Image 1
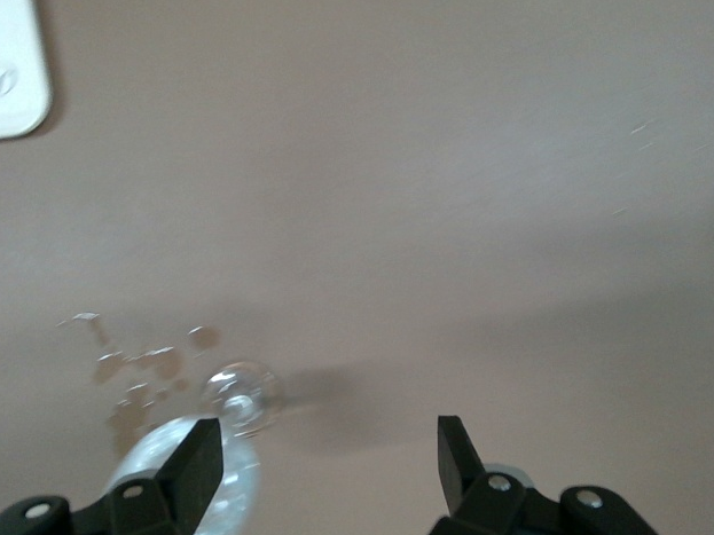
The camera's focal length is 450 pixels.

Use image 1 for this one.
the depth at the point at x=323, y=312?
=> approx. 0.401 m
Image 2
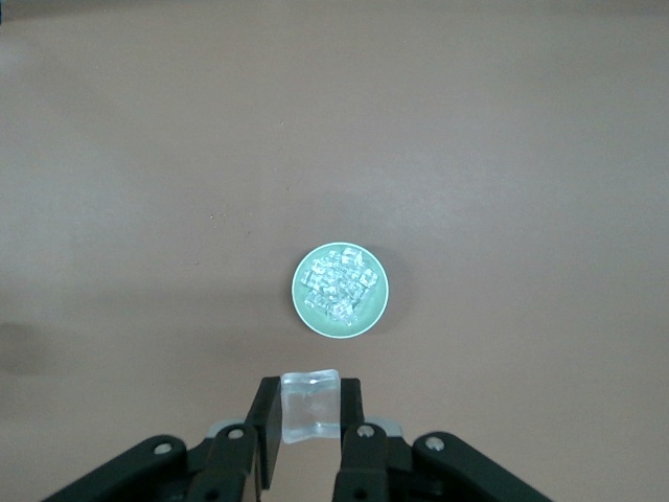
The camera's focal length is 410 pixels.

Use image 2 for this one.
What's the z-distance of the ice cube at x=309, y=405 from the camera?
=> approx. 0.149 m
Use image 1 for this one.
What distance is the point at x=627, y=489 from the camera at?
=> approx. 0.422 m
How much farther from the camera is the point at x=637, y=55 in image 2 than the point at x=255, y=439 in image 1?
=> 0.177 m
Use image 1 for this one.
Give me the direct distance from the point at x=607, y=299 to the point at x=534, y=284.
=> approx. 0.071 m
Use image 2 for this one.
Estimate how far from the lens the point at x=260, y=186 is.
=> approx. 0.615 m
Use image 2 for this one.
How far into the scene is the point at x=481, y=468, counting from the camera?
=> approx. 0.099 m
